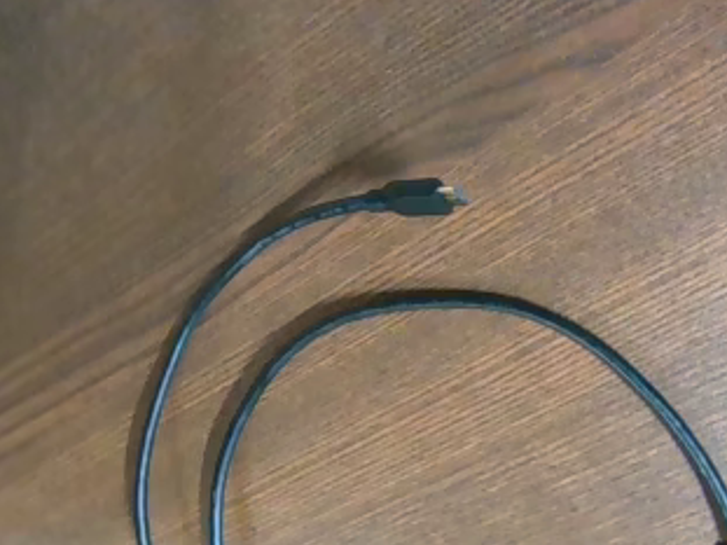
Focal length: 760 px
Prompt: Less than 200 millimeters between the lens and the spot at (185, 195)? Write 1 for yes and 0 for no.
Response: 0

Prompt: Depth reading at the spot at (442, 323) (millimeters)? No need to be exact. Just the number.
Response: 285

Prompt: Distance from the spot at (45, 501) to the spot at (442, 323) (millimeters)? No need to be exact. Just the number.
Response: 205

Prompt: Is the spot at (26, 326) less than 600 millimeters from the camera? Write 1 for yes and 0 for no.
Response: 1

Prompt: Camera-to-spot at (43, 199) range (millimeters)? No need to be exact. Just the number.
Response: 326

Prompt: Let me check the distance from the spot at (73, 83) to the spot at (26, 326). In millimeters, please. No need to be exact. Just the number.
Response: 109

Prompt: what is distance of the spot at (15, 384) to the camera
In millimeters, please. No need to be exact. Just the number.
Response: 338

